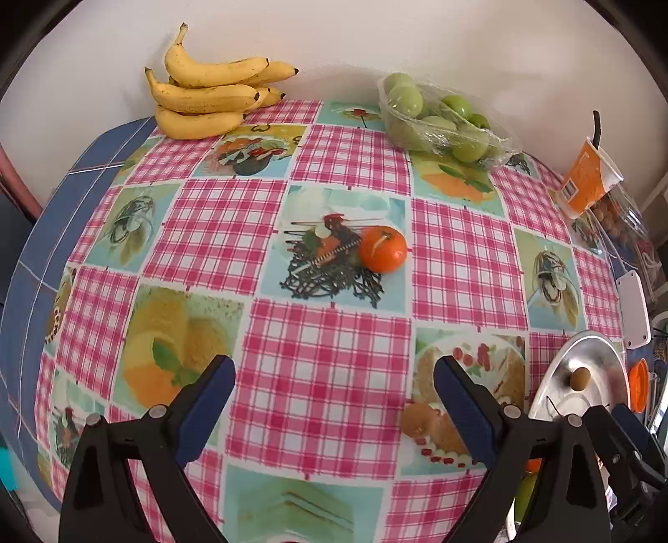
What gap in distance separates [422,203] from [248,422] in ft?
0.802

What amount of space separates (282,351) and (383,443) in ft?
0.324

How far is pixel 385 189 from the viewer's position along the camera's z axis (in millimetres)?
239

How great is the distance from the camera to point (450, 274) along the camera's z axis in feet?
0.677

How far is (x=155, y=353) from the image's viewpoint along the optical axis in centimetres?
16.9

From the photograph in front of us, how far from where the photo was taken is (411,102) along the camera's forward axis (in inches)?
8.72

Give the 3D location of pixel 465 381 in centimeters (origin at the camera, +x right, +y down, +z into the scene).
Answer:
(5.2, 3.7, 8.6)

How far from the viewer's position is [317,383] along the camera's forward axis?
0.169m

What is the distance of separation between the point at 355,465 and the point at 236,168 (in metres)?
0.300

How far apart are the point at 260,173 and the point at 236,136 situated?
0.100 m

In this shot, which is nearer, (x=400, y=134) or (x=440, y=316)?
(x=440, y=316)

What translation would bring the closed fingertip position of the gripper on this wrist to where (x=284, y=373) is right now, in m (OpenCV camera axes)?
(-0.033, 0.026, 0.041)

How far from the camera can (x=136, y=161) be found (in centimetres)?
26.8

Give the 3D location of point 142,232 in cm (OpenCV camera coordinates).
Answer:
(-20.6, -5.9, 21.6)

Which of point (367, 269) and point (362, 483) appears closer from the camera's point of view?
point (362, 483)

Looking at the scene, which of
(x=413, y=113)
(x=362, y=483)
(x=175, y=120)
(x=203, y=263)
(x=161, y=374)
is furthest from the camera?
(x=175, y=120)

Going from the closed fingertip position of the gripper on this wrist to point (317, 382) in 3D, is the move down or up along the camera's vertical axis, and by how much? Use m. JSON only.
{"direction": "down", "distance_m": 0.032}

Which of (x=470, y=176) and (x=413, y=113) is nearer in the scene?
(x=413, y=113)

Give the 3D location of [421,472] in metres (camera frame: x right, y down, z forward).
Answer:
(0.064, 0.134, 0.142)

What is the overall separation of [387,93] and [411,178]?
4.57 inches

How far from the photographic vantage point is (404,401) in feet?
0.542

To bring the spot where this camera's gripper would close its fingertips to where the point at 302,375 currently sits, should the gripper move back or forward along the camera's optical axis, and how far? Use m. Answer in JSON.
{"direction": "forward", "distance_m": 0.041}

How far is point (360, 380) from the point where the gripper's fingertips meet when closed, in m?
0.054

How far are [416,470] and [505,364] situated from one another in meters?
0.113

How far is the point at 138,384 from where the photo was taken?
0.515 feet

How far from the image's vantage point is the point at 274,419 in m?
0.157

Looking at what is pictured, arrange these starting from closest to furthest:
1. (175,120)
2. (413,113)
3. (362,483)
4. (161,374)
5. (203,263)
(362,483) → (161,374) → (203,263) → (413,113) → (175,120)
